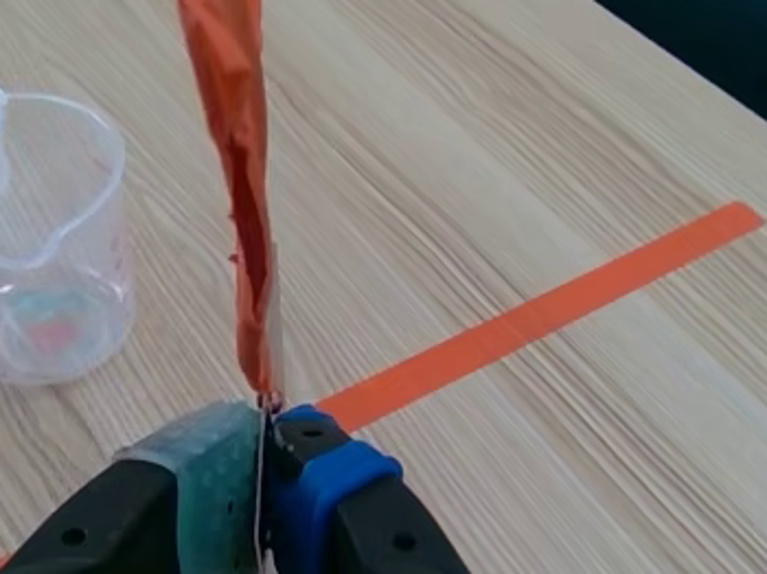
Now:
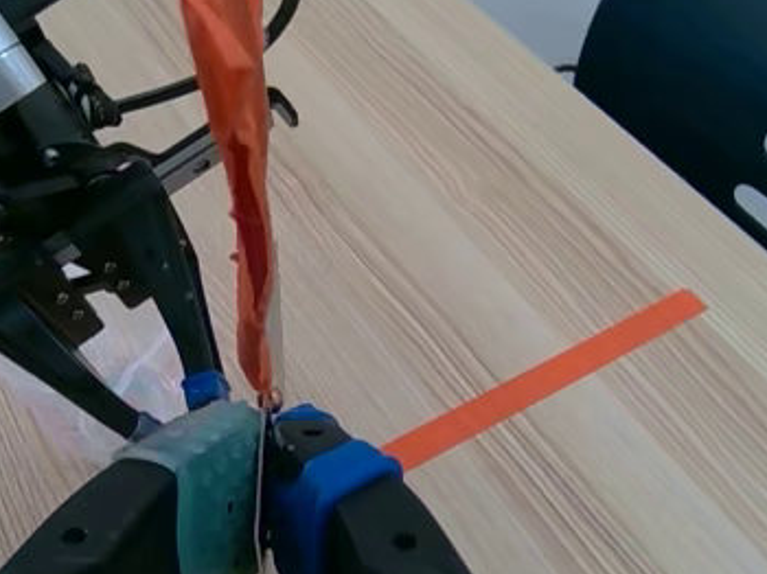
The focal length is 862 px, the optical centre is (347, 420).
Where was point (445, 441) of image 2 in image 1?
[464, 365]
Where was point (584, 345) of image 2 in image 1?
[624, 259]
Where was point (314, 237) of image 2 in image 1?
[295, 141]
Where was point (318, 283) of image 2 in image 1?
[301, 189]
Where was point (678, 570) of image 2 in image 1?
[765, 517]
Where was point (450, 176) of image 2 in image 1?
[454, 82]
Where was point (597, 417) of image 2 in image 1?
[647, 339]
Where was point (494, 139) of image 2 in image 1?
[503, 47]
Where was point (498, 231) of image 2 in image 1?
[514, 138]
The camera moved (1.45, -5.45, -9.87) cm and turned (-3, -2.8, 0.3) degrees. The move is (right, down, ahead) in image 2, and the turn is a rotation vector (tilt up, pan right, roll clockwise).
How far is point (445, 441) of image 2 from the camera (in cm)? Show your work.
In image 1: (464, 365)
Lens distortion: small
With the camera's turn undone = (464, 365) rotated by (3, 2.8, -0.3) degrees = (507, 318)
Disparity in y = 318 − 441 = -123 px
Pixels from centre = 318 − 420 = -102 px
Depth = (focal length × move down − pixels from centre × move ahead) / disparity = (862 × (-5.45) − (-102) × (-9.87)) / (-123) = (-4697.9 − 1006.74) / (-123) = -5704.64 / (-123) = 46.4 cm
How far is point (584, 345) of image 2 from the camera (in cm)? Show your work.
In image 1: (624, 259)
Lens distortion: small
With the camera's turn undone = (624, 259) rotated by (3, 2.8, -0.3) degrees = (674, 207)
Disparity in y = 207 − 345 = -138 px
Pixels from centre = 207 − 420 = -213 px
Depth = (focal length × move down − pixels from centre × move ahead) / disparity = (862 × (-5.45) − (-213) × (-9.87)) / (-138) = (-4697.9 − 2102.31) / (-138) = -6800.21 / (-138) = 49.3 cm
